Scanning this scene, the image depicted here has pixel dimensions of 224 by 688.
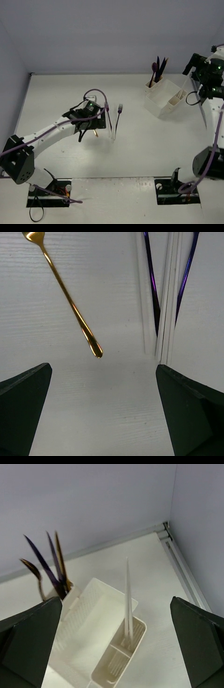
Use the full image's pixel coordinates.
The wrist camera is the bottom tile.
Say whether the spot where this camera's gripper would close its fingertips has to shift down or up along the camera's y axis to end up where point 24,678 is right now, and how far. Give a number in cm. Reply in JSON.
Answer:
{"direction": "down", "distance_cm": 3.2}

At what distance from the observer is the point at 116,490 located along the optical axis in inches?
17.33

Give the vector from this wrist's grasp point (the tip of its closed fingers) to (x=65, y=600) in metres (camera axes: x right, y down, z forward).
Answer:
(-0.094, 0.030, 0.221)

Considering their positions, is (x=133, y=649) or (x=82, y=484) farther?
(x=82, y=484)

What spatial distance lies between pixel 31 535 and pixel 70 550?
0.128 m

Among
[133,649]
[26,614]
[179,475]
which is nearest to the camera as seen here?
[26,614]

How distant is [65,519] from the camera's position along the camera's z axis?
47.7 centimetres

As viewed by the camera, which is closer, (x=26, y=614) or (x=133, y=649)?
(x=26, y=614)

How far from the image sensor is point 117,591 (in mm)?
402

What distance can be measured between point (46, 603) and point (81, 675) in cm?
37.1

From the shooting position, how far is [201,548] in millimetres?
428

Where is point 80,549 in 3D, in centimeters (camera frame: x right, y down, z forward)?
(-10.1, -8.6, 59.4)

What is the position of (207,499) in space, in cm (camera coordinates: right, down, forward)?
(18.3, -14.6, 34.6)

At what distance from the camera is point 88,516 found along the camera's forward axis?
1.600 ft

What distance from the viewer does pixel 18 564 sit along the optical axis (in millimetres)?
584

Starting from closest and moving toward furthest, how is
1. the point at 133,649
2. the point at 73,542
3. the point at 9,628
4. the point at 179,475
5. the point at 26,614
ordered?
1. the point at 9,628
2. the point at 26,614
3. the point at 133,649
4. the point at 179,475
5. the point at 73,542

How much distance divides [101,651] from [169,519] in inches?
17.07

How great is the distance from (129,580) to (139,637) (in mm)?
201

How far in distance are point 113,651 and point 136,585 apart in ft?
0.688

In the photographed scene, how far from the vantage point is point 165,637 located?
0.431 meters

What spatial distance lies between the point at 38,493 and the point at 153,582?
350mm

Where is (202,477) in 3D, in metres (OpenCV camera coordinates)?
(0.171, -0.186, 0.340)

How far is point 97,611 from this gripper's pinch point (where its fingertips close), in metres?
0.344

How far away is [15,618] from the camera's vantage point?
0.324 ft

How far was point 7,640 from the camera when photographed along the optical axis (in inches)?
3.10

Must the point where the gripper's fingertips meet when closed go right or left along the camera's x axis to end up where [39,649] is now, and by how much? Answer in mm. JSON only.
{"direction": "left", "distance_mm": 46}

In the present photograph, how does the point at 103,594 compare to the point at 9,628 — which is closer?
the point at 9,628
